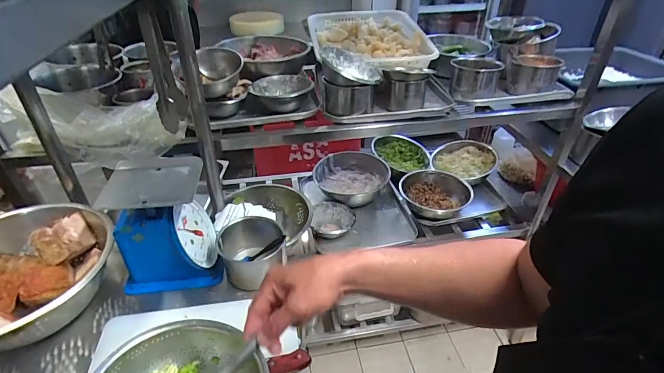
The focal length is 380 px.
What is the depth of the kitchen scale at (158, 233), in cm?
77.3
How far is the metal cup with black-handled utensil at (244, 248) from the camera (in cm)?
79.5
